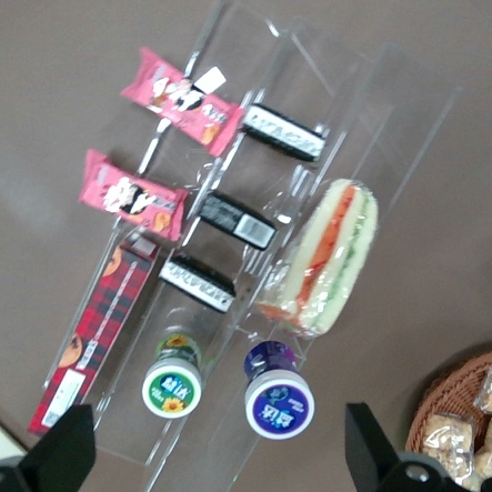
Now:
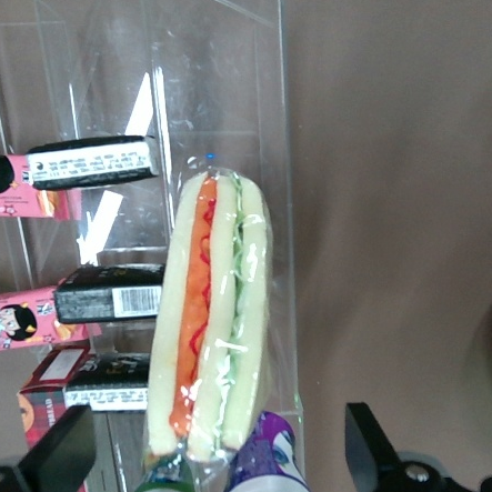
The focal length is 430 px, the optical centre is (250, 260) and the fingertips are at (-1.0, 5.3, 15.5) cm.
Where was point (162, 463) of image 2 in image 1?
[186, 349]
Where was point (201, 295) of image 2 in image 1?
[328, 245]
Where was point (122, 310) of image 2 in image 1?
[241, 231]
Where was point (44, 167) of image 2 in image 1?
[257, 119]
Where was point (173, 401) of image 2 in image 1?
[301, 290]
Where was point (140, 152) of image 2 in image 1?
[316, 145]
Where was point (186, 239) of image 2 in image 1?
[328, 209]
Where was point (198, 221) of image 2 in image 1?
[340, 204]
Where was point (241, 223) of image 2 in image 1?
[362, 220]
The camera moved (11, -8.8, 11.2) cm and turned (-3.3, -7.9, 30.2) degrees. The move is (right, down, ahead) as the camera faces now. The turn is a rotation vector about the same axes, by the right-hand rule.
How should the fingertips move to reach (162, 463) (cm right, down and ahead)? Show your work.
In image 1: (186, 349)
Lens distortion: small
Without the rotation = (186, 349) rotated by (3.3, 7.9, -30.2) degrees = (290, 329)
Parallax in y = 329 − 463 = -134 px
Pixels from centre = 329 − 260 = 69 px
Depth = (focal length × move down − pixels from centre × move ahead) / parallax = (430 × (-8.8) − 69 × 11.2) / (-134) = (-3784 − 772.8) / (-134) = -4556.8 / (-134) = 34.0 cm
Right of the camera ≈ -7.0 cm
Down from the camera ≈ 16.2 cm
From the fingertips = (right, down, depth) − fingertips = (-7.0, 16.2, 34.0) − (-1.0, 5.3, 15.5) = (-6.0, 10.9, 18.5) cm
Between the fingers? no
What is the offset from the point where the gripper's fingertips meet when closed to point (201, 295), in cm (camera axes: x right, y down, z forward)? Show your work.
In image 1: (328, 245)
Lens distortion: small
Without the rotation = (328, 245) rotated by (3.3, 7.9, -30.2) degrees = (363, 166)
Parallax in x = 363 − 201 = 162 px
Pixels from centre = 363 − 250 = 113 px
Depth = (focal length × move right − pixels from centre × move ahead) / parallax = (430 × 11 − 113 × 11.2) / 162 = (4730 − 1265.6) / 162 = 3464.4 / 162 = 21.4 cm
Right of the camera = (x − centre x) × depth / focal length = (201 − 250) × 21.4 / 430 = -2.4 cm
Down from the camera = (y − centre y) × depth / focal length = (295 − 260) × 21.4 / 430 = 1.7 cm
From the fingertips = (right, down, depth) − fingertips = (-2.4, 1.7, 21.4) − (-1.0, 5.3, 15.5) = (-1.4, -3.6, 5.9) cm
Between the fingers? no
